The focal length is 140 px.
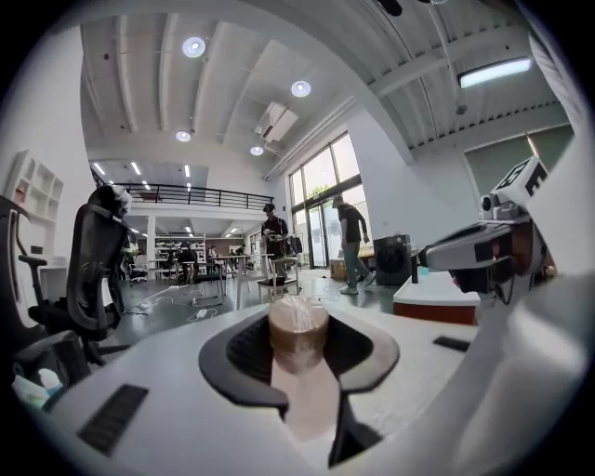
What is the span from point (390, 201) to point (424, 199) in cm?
76.7

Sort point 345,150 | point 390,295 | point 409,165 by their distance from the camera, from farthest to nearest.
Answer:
1. point 345,150
2. point 409,165
3. point 390,295

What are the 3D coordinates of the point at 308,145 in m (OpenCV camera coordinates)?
(0.394, -3.258, 4.483)

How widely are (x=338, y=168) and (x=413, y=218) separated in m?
2.698

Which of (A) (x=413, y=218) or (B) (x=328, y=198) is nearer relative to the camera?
(A) (x=413, y=218)

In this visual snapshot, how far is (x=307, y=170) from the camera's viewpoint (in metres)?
5.184

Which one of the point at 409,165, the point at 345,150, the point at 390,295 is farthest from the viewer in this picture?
the point at 345,150

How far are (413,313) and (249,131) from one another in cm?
589.5

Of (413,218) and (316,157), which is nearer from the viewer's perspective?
(413,218)

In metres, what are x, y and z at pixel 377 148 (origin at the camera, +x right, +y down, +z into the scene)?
(2.051, -2.250, 2.930)

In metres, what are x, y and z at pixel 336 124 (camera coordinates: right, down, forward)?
(1.235, -3.580, 3.667)

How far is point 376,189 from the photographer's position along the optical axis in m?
3.084

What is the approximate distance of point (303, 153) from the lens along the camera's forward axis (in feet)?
15.520

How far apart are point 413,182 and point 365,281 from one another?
7.895ft

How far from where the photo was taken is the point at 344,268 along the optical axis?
313.2 cm

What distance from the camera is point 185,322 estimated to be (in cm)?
115.8

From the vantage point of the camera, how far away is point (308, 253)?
5075mm

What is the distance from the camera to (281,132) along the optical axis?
4036 millimetres

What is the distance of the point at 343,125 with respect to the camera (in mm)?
3571

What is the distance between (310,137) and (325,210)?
8.304 feet

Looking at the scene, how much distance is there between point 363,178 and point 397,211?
1.238 meters

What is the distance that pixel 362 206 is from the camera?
3691 mm
